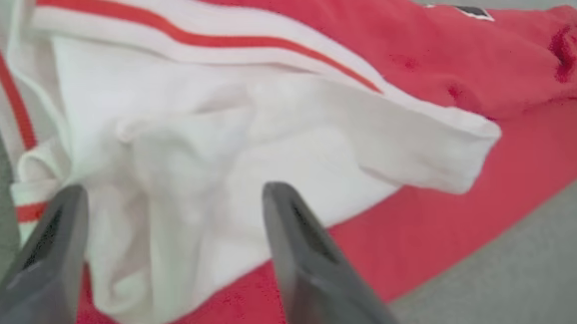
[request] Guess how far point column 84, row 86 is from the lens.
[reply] 4.1 inches
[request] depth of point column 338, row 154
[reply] 6.4 inches
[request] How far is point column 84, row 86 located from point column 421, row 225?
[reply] 6.1 inches
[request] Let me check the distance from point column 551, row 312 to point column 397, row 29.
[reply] 6.4 inches
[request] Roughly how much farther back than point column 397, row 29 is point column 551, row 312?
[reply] 1.9 inches
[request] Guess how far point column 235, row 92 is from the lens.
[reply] 5.3 inches
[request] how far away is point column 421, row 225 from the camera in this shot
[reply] 8.6 inches
